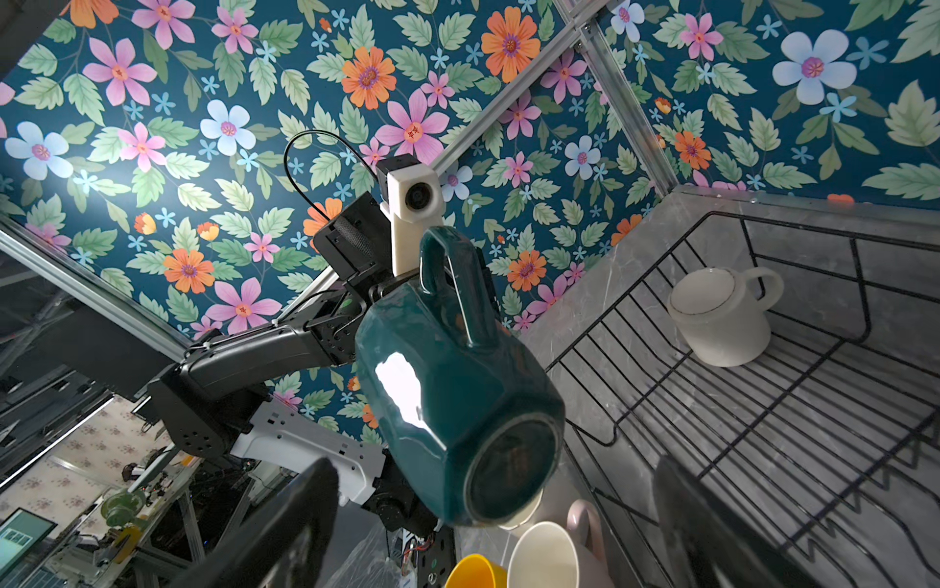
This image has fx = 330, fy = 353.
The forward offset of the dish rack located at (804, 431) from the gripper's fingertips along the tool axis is 17cm.
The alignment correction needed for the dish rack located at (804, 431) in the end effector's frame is 31cm to the right and 17cm down.
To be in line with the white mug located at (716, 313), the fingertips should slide 24cm to the right.
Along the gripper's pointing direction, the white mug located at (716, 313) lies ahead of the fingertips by 24cm.
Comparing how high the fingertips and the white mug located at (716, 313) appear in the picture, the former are lower.
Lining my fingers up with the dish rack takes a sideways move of 31cm to the right.
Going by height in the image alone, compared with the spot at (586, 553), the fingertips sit higher.
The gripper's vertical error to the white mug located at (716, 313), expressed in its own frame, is 9cm down.
